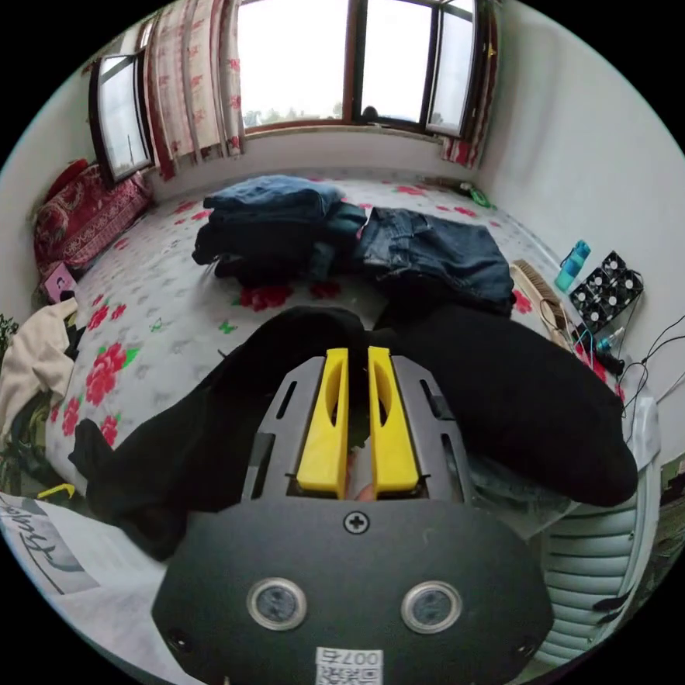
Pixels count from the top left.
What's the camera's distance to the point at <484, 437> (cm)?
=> 20.8 cm
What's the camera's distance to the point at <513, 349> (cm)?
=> 25.4 cm
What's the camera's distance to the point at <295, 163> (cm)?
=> 120.0 cm
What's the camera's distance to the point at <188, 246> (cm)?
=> 69.5 cm
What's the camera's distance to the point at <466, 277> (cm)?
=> 39.1 cm
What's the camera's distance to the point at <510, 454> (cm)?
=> 18.3 cm
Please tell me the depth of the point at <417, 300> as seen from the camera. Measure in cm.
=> 40.6 cm
